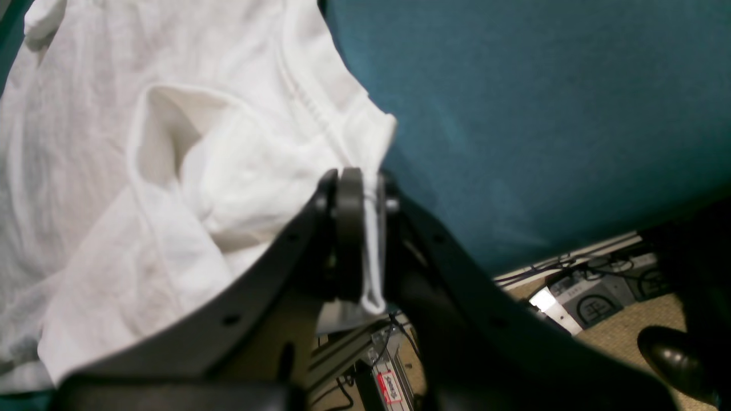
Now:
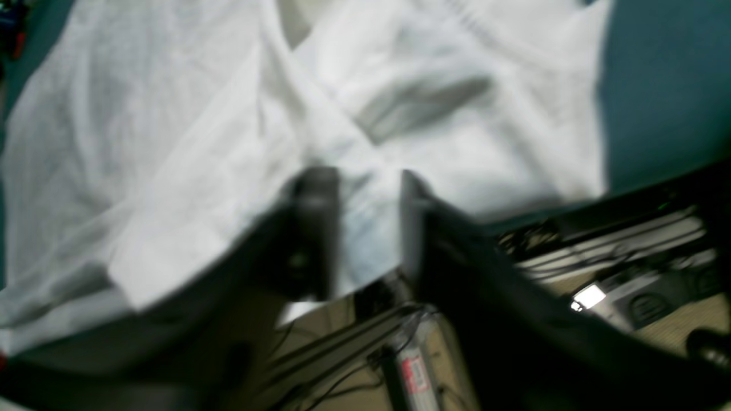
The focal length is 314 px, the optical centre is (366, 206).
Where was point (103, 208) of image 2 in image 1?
[37, 277]
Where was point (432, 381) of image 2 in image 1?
[406, 393]
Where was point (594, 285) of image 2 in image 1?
[545, 290]
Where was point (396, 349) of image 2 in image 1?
[370, 364]
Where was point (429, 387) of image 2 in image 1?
[403, 400]
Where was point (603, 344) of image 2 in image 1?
on the gripper
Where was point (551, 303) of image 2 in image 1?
on the gripper
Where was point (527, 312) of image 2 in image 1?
on the gripper
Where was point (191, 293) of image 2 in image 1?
on the gripper
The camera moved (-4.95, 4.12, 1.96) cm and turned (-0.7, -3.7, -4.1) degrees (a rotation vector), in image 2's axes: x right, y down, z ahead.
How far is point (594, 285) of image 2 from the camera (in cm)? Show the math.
Same point in image 1: (545, 290)
Lens distortion: small
With the camera's turn undone = (545, 290) rotated by (0.7, 3.7, 4.1) degrees = (566, 303)
Parallax in x = 566 - 594 = -28 px
Pixels from centre = 566 - 366 = 200 px
Depth = (focal length * move right - pixels from centre * move ahead) / parallax = (314 * (-4.95) - 200 * 1.96) / (-28) = (-1554.3 - 392) / (-28) = -1946.3 / (-28) = 69.5 cm
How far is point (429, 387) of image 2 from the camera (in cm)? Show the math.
Same point in image 1: (403, 400)
Lens distortion: small
With the camera's turn undone = (403, 400) rotated by (0.7, 3.7, 4.1) degrees = (409, 399)
Parallax in x = 409 - 429 = -20 px
Pixels from centre = 409 - 366 = 43 px
Depth = (focal length * move right - pixels from centre * move ahead) / parallax = (314 * (-4.95) - 43 * 1.96) / (-20) = (-1554.3 - 84.28) / (-20) = -1638.58 / (-20) = 81.9 cm
